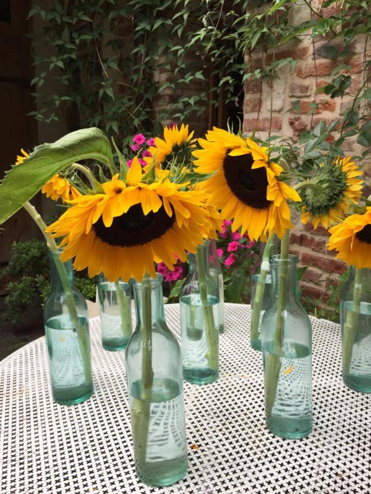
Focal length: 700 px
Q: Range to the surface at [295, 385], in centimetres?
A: 73.4
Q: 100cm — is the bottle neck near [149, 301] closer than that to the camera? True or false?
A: True
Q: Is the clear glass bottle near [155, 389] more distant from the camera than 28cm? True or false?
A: True
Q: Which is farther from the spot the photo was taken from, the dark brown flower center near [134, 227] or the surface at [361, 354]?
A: surface at [361, 354]
